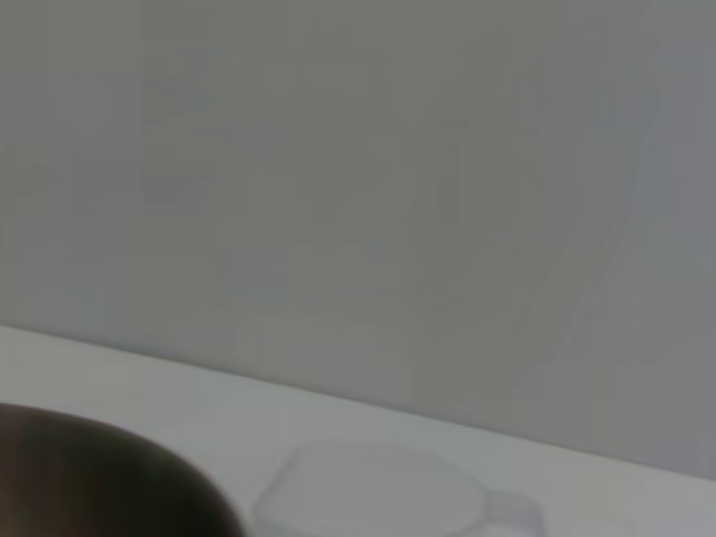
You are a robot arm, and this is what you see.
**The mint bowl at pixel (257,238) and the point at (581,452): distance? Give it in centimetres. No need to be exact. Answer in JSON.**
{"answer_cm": null}

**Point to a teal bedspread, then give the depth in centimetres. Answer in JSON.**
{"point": null, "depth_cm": null}

**What distance is there between the cup at pixel (381,499) and the point at (156,129)? Give it in centimetres. No need to be exact. Answer in JSON.**
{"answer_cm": 32}

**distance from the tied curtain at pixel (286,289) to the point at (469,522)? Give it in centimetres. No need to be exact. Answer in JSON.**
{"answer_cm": null}

